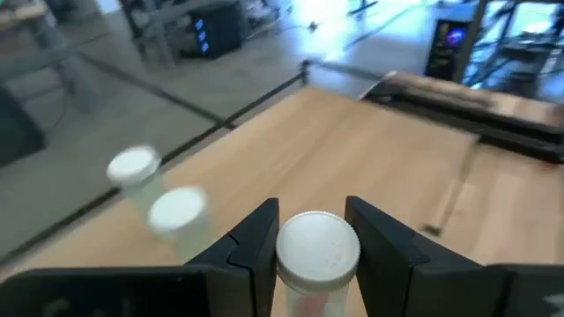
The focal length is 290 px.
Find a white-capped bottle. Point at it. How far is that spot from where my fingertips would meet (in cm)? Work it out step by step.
Where the fingertips would meet: pixel (311, 211), depth ≈ 11.0 cm
White-capped bottle: pixel (317, 251), depth ≈ 8.8 cm
Forward = object depth − fingertip depth = 8.8 − 11.0 = -2.2 cm
Right of the fingertips ≈ 0.0 cm
Down from the fingertips ≈ 0.9 cm
Straight-line distance = √(forward² + right² + down²) = √((-2.2)² + 0.0² + 0.9²) = 2.4 cm
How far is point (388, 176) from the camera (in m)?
0.23
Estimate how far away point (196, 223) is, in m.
0.13
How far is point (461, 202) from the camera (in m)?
0.38
